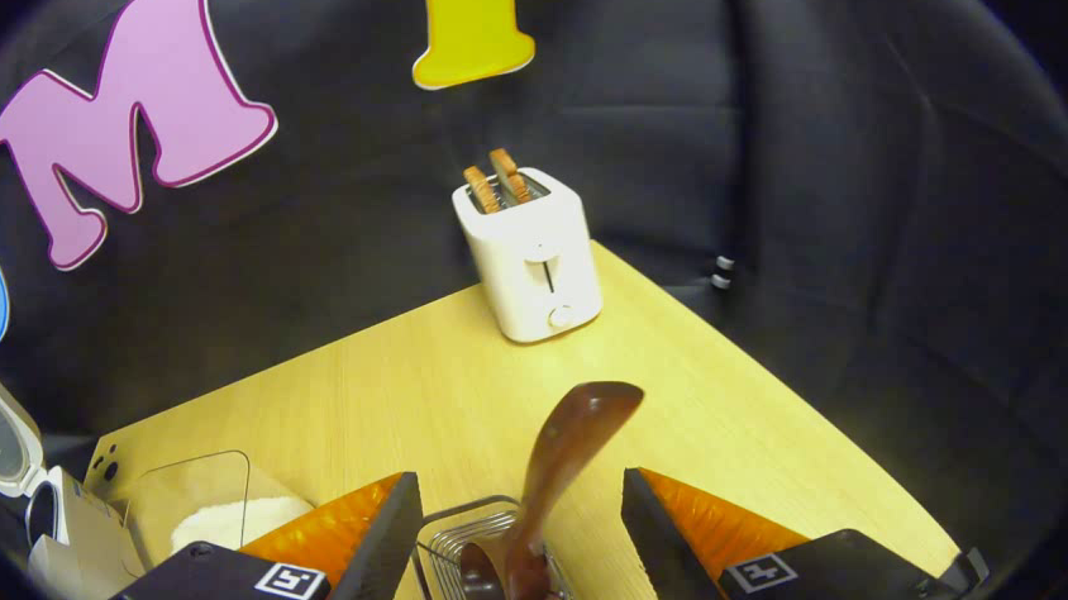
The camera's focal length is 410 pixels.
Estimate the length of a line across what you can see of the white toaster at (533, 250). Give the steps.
Physical size ≈ 12.2 cm
Opposite edges: (478, 271), (587, 231)
Size in the image = sqrt((587 - 478)^2 + (271 - 231)^2) = 116 px
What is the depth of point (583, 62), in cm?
42.8
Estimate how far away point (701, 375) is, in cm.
36.5
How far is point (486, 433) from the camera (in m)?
0.382
